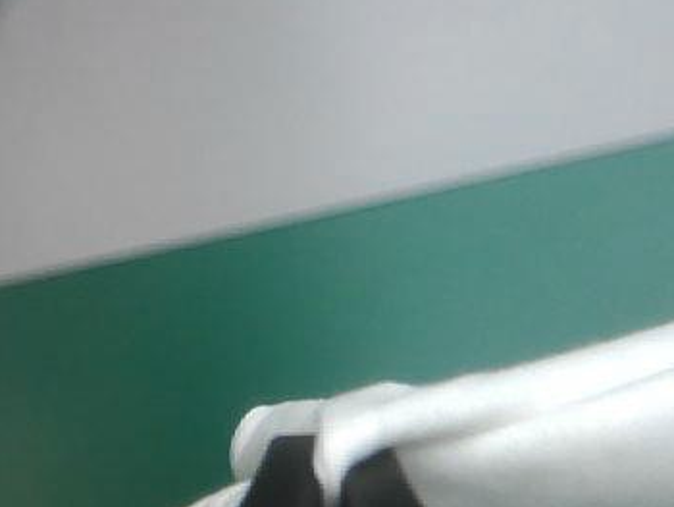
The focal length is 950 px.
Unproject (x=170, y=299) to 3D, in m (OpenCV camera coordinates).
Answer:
(-0.094, 0.026, 0.536)

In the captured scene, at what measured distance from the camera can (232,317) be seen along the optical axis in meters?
0.523

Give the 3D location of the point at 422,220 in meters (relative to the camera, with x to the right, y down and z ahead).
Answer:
(0.049, -0.019, 0.545)

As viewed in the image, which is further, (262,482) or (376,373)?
(376,373)

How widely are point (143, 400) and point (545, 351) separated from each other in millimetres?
209

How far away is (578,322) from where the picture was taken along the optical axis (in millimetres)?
489

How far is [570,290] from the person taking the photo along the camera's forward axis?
502mm

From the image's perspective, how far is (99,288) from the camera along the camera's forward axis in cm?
54.9

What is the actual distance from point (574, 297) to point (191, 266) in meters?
0.214

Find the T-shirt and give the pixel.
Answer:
(644,434)

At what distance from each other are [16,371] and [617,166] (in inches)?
14.01

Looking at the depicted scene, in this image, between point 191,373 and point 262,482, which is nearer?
point 262,482

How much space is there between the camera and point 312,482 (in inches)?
3.98

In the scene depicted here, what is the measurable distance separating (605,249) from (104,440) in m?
0.282

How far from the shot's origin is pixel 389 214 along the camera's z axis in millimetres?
551

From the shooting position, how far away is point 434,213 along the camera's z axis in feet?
1.796

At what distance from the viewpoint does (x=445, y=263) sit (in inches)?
20.64
